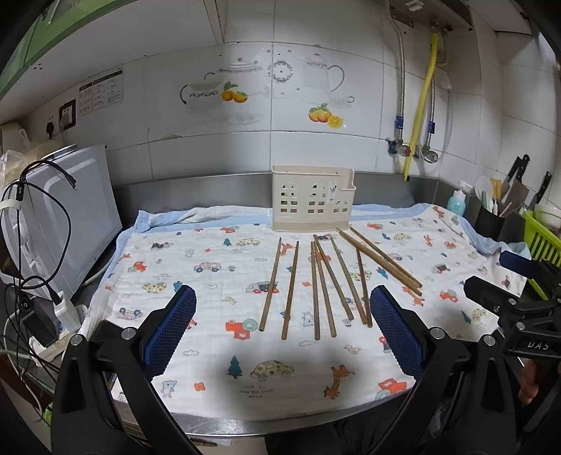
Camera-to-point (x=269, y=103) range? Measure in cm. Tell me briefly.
Roughly 48.3 cm from the viewpoint.
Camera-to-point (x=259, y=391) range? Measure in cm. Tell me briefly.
Roughly 19.2 cm from the viewpoint.
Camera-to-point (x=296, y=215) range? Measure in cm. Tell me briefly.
Roughly 49.3 cm from the viewpoint.
